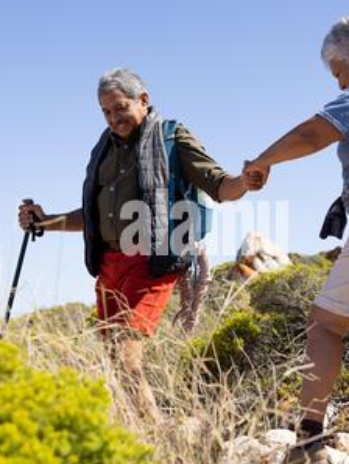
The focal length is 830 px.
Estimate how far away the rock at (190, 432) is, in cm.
337.1
